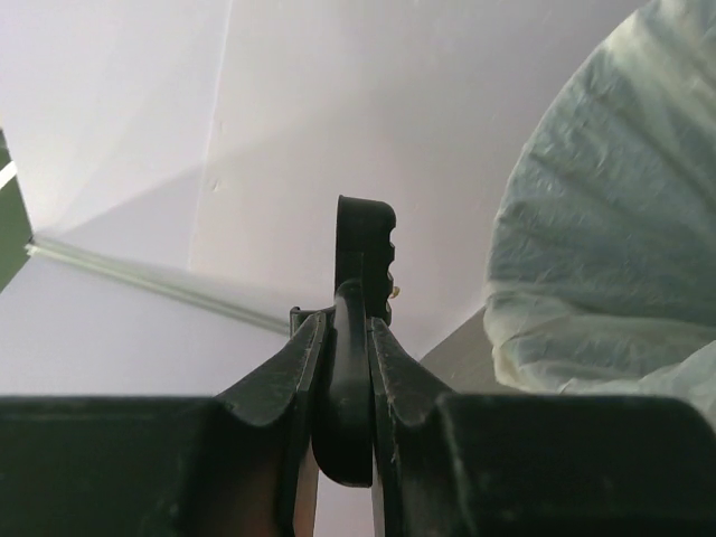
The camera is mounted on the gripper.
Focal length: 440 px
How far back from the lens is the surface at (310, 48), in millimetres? 556 mm
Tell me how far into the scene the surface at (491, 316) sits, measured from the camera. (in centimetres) 30.6 cm
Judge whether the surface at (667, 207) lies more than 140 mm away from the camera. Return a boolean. true
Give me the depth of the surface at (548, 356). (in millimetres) 261 mm
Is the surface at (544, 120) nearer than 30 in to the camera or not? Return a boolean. true
